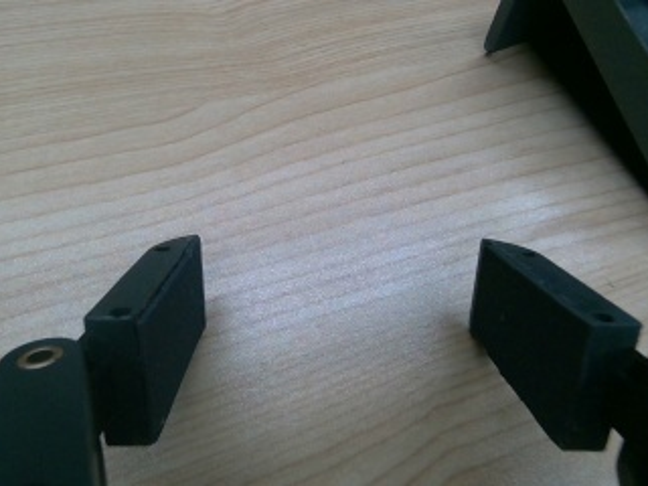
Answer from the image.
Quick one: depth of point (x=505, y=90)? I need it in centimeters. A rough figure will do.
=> 15 cm
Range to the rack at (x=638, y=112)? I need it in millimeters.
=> 125 mm
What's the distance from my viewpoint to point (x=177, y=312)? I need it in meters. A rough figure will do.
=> 0.08 m
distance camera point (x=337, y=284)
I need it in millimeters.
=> 112 mm
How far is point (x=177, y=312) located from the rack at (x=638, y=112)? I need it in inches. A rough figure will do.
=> 5 in
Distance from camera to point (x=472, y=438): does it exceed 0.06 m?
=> Yes
